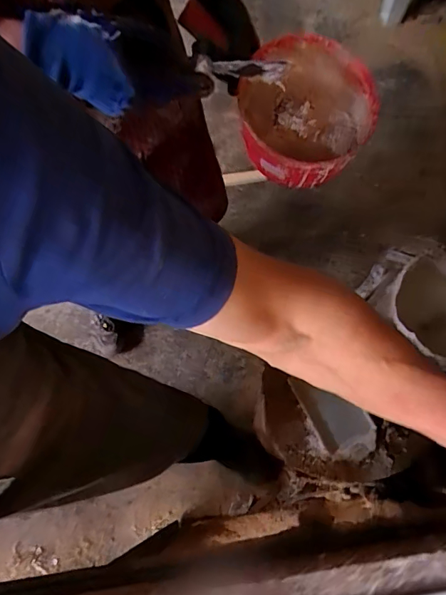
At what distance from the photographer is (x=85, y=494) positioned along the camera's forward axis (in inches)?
27.49

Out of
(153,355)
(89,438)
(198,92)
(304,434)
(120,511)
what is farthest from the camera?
(153,355)

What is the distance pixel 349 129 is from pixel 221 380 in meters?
0.859

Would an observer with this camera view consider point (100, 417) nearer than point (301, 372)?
No

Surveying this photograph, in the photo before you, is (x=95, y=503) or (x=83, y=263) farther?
(x=95, y=503)

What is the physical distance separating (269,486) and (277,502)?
5.0 centimetres

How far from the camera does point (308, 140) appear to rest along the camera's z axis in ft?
1.969

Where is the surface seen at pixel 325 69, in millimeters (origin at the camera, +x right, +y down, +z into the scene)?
(147, -319, 614)

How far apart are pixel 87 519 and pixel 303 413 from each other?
75.6cm

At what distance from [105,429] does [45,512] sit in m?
0.817

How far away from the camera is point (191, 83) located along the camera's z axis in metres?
0.480

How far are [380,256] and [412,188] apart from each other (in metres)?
0.270

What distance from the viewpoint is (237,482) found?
44.96 inches

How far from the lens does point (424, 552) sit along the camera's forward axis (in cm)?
36.2

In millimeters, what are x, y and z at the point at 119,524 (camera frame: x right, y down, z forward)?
(-278, 617, 1161)

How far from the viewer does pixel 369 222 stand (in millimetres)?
1547

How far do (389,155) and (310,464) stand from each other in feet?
3.429

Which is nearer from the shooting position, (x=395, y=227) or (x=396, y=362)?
(x=396, y=362)

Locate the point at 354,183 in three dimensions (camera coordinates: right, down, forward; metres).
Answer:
(0.461, -0.394, 1.484)

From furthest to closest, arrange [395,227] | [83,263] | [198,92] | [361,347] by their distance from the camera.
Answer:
1. [395,227]
2. [198,92]
3. [361,347]
4. [83,263]

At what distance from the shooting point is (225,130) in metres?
1.529

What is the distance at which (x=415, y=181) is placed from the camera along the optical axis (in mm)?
1408

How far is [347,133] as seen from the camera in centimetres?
61.2
